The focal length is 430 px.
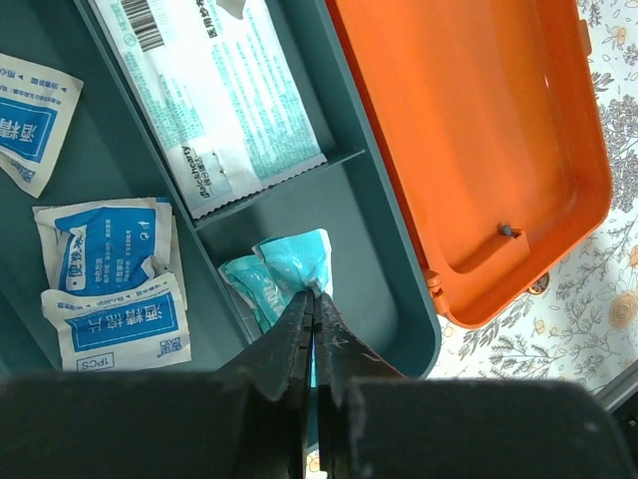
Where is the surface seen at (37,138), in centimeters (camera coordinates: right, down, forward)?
(-9.9, -3.6, 14.9)

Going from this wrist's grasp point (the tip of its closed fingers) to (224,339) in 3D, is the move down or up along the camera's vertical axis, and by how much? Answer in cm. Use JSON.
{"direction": "down", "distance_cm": 2.4}

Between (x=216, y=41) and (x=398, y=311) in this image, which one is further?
(x=398, y=311)

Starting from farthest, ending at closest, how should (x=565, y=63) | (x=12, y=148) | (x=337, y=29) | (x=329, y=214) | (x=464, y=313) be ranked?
(x=565, y=63), (x=464, y=313), (x=329, y=214), (x=337, y=29), (x=12, y=148)

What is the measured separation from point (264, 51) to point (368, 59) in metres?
0.043

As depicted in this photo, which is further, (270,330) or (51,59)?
(51,59)

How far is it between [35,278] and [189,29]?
11.0 centimetres

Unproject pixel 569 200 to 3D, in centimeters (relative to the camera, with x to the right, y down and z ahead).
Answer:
(16.6, -2.6, 28.2)

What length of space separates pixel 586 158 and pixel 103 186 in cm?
27.7

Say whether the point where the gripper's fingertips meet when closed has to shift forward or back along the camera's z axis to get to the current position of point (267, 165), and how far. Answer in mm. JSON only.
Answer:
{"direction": "forward", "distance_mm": 28}

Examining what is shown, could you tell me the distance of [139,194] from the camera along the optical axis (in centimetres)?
16.8

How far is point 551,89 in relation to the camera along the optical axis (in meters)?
0.264

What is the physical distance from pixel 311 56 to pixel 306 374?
0.134 m

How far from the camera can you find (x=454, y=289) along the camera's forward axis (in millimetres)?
223

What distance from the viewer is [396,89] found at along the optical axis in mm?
198

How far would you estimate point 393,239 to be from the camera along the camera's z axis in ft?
0.617

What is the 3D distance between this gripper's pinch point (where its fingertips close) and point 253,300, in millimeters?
40

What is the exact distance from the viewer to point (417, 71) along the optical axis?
0.217 meters

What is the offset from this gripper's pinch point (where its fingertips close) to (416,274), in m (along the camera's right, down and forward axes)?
(0.045, -0.005, 0.037)

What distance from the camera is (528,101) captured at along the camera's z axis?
0.259 metres

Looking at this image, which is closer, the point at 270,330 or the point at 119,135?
the point at 270,330

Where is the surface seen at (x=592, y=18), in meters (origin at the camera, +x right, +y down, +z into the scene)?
(0.229, -0.185, 0.357)

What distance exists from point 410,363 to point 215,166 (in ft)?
0.412

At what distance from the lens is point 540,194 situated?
0.272 metres

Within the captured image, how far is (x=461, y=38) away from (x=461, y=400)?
0.241 metres

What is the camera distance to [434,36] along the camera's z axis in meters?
0.221

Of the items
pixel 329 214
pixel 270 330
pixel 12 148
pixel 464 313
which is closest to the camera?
pixel 270 330
